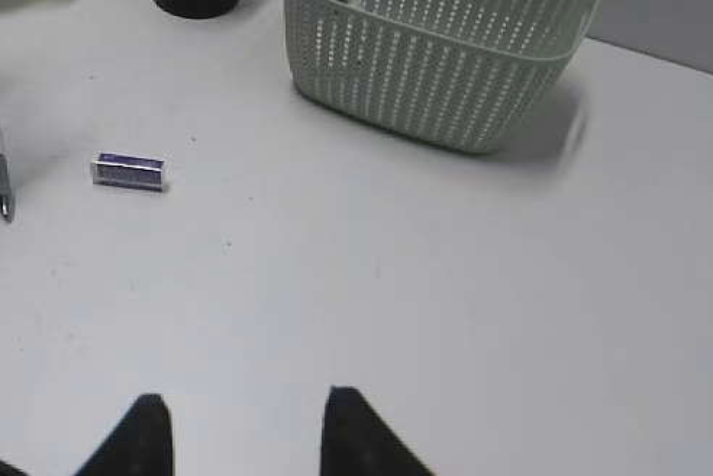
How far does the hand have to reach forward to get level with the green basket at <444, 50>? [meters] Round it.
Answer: Looks like 0.37 meters.
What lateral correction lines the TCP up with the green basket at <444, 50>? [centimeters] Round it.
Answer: It's 13 centimeters right.
